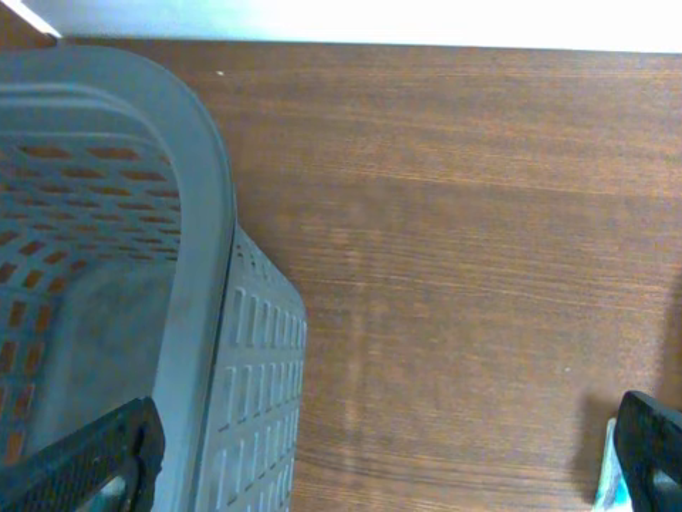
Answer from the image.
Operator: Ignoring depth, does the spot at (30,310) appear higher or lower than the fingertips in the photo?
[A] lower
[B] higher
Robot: B
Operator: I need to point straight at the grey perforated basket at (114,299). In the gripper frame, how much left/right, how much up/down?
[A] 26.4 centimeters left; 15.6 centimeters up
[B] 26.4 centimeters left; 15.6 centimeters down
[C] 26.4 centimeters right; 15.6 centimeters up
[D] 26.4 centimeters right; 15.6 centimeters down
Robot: B
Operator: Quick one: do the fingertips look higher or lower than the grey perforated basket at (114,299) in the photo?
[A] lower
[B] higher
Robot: A
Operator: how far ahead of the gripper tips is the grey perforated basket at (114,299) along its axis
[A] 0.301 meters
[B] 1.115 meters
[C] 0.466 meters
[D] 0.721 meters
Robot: A
